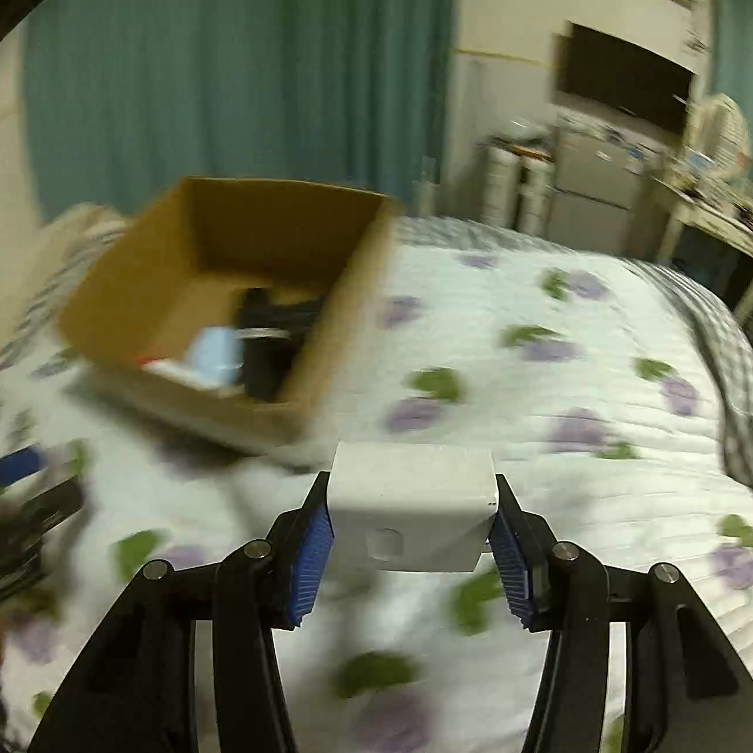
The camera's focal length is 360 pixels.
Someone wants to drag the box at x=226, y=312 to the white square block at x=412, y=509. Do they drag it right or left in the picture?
Right
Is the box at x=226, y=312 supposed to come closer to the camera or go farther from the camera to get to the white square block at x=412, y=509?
Closer
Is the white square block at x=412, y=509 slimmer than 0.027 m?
No
